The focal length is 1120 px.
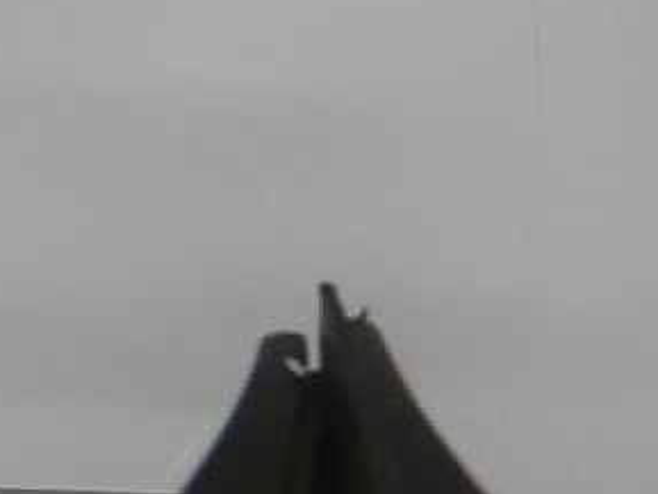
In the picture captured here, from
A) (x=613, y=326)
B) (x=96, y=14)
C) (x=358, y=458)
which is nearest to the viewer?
(x=358, y=458)

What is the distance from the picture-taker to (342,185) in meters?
0.36

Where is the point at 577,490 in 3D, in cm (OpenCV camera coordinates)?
(8.2, 7.9, 38.7)

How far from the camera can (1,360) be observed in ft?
1.22

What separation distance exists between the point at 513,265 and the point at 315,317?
0.07 metres

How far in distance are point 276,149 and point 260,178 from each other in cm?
1.1

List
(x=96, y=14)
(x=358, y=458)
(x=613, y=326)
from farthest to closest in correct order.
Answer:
(x=613, y=326)
(x=96, y=14)
(x=358, y=458)

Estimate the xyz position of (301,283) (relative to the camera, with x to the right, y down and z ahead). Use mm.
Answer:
(-9, 12, 364)

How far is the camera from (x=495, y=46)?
34.5 cm

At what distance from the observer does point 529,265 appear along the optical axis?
36.4 centimetres

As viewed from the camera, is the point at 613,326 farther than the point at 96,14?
Yes

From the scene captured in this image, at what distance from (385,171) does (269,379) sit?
257 millimetres

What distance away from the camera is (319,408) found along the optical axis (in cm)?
9.7

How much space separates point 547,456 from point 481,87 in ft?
0.41

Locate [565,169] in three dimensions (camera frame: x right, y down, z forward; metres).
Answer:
(0.075, -0.025, 0.356)

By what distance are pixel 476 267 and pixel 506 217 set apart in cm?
1.9

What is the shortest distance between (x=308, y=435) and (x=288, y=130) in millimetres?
264

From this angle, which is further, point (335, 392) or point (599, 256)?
point (599, 256)

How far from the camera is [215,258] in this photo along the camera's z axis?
362 mm

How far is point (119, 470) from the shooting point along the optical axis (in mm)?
381

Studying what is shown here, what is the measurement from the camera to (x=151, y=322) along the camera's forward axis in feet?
1.21

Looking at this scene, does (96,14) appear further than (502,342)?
No

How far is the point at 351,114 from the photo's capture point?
13.79 inches
